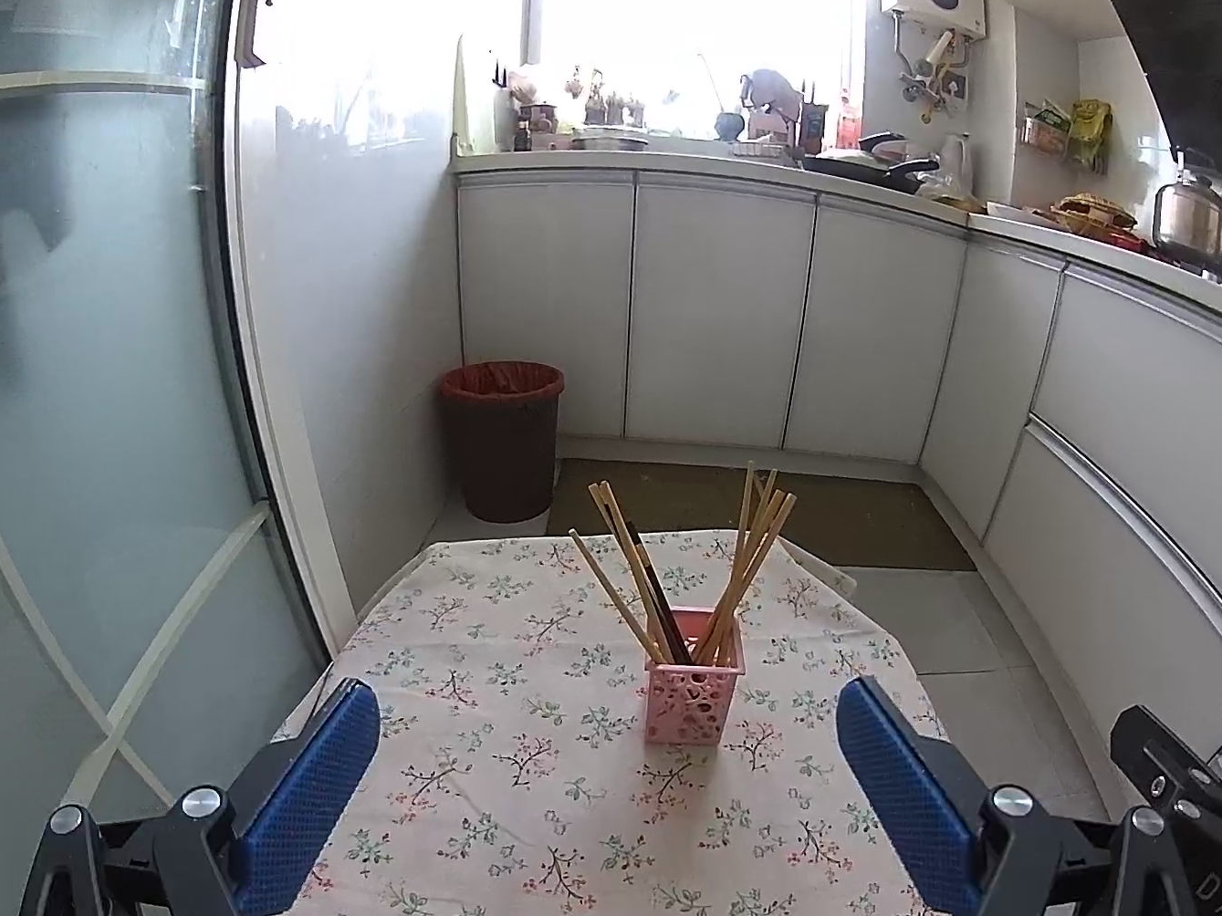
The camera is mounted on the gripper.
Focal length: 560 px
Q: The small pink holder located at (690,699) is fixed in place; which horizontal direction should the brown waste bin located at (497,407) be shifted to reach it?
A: right
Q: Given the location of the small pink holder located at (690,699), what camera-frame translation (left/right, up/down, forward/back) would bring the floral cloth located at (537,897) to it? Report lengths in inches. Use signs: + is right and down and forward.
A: 4.6, -5.2, 3.7
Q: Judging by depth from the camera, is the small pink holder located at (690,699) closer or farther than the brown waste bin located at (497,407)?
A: closer
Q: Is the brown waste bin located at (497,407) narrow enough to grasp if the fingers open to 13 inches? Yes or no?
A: yes
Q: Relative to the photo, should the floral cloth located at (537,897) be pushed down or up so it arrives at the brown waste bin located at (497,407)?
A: up
